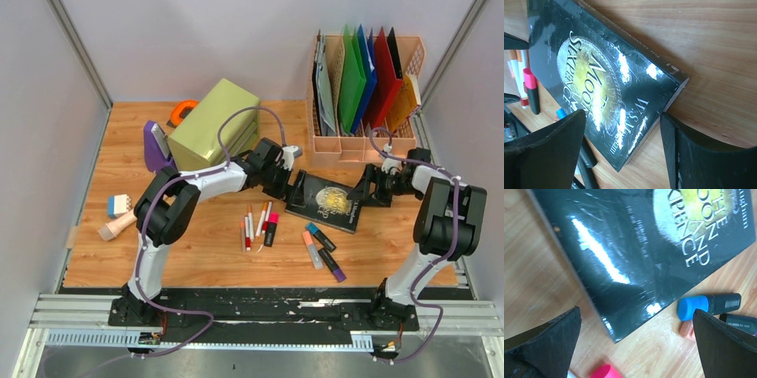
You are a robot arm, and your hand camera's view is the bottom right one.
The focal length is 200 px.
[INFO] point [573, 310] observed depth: 136 mm
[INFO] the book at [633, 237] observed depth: 155 mm
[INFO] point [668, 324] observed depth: 216 mm
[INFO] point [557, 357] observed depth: 106 mm
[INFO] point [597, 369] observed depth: 180 mm
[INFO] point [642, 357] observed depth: 206 mm
